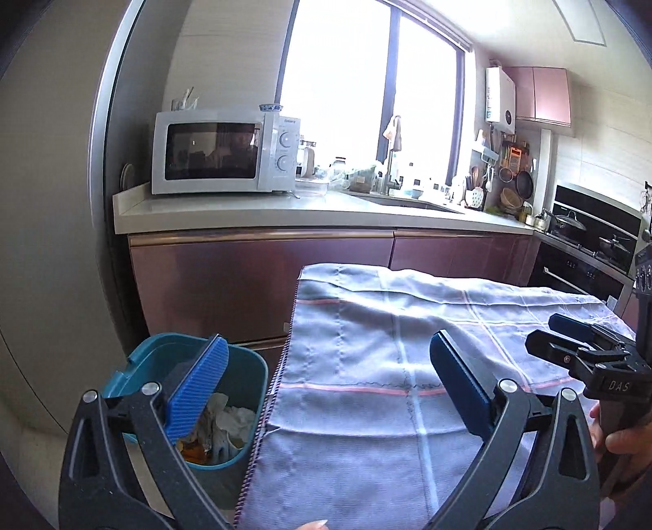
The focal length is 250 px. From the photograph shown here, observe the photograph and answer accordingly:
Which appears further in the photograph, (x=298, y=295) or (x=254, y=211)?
(x=254, y=211)

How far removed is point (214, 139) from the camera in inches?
23.46

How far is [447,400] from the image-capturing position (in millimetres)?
201

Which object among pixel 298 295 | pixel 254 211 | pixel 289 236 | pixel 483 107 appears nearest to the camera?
pixel 298 295

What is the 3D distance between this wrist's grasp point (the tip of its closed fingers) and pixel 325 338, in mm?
158

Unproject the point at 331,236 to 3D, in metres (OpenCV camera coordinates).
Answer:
(0.006, -0.068, 0.641)

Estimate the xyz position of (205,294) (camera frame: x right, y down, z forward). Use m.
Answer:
(-0.299, 0.076, 0.553)

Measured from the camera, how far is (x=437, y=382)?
22.1cm

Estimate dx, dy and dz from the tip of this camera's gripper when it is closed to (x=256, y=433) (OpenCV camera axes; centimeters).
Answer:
(-5.7, 10.1, 2.8)

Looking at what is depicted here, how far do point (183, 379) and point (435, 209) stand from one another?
4.733ft

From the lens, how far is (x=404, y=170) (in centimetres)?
132.5

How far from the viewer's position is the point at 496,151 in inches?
64.28

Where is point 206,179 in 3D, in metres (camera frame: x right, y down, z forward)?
(-0.351, -0.237, 0.628)

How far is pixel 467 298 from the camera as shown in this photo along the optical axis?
0.411 meters

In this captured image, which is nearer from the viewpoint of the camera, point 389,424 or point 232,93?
point 389,424

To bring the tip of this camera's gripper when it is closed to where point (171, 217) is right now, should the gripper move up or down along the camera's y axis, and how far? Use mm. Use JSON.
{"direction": "up", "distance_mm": 130}

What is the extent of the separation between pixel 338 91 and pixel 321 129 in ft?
0.854

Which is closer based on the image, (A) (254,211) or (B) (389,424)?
(B) (389,424)

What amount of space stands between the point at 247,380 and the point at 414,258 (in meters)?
0.669

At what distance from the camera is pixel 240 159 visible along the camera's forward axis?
2.127 ft

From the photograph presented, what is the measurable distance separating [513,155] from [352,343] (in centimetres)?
238.1

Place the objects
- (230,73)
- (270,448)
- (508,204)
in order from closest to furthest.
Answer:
(270,448) → (230,73) → (508,204)

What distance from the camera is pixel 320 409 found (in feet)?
0.614

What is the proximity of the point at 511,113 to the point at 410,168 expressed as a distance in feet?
4.341

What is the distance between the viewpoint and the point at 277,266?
0.608 m

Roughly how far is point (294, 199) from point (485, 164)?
5.618ft

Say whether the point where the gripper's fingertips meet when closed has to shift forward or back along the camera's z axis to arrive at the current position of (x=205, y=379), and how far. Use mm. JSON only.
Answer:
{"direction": "back", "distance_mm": 48}
